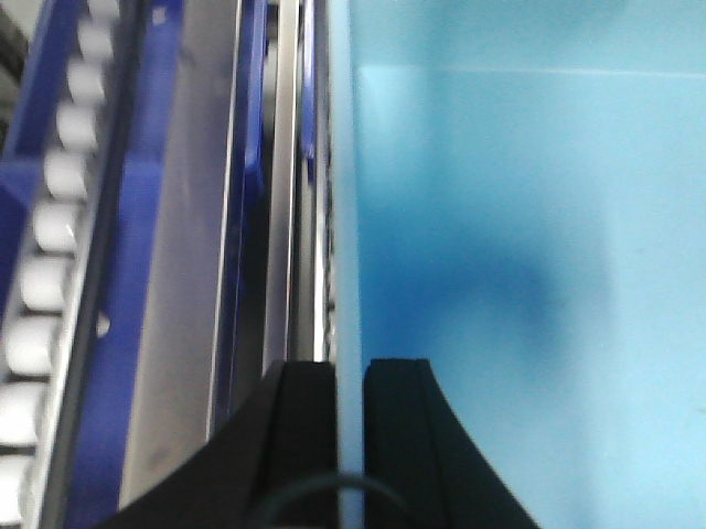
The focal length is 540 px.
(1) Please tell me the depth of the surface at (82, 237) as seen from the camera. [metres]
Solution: ~0.319 metres
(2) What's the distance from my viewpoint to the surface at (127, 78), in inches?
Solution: ~15.0 inches
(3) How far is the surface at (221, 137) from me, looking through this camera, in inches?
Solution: ~12.4 inches
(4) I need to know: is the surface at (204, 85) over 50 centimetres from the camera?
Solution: No
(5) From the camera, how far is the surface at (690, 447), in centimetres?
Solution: ~18.0 centimetres
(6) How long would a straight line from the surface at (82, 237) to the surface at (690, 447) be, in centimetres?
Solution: ~30.6 centimetres
